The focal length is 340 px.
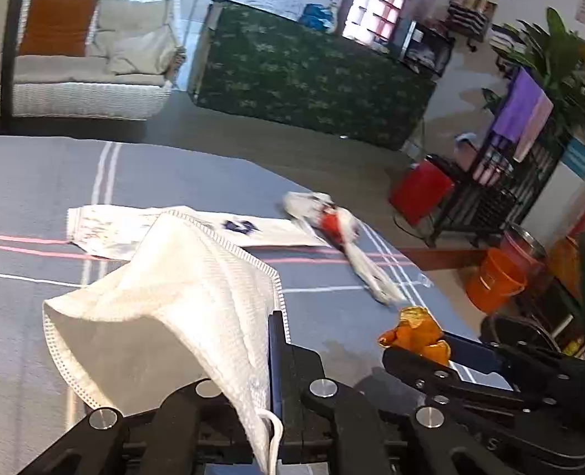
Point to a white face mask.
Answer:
(176, 307)

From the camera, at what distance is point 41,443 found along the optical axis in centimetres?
11.8

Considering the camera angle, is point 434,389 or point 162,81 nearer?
point 434,389

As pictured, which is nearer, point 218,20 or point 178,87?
point 218,20

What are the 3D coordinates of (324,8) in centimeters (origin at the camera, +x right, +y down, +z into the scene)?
(28.4, -176.3, 219.6)

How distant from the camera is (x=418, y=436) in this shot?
0.204ft

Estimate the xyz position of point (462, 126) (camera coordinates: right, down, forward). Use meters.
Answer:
(1.395, -0.895, 2.435)

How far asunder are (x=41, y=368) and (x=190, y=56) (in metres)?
2.49

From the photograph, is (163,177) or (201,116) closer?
(163,177)

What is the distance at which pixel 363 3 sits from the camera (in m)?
2.26

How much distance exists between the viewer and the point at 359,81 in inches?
91.88

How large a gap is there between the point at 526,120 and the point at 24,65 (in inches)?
87.34

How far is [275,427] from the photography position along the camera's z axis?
72 mm

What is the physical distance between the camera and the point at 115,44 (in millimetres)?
1175

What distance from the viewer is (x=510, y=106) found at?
3.856ft

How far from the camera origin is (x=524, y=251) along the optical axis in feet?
5.45

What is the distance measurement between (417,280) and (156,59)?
1272 millimetres

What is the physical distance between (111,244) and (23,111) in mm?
1117
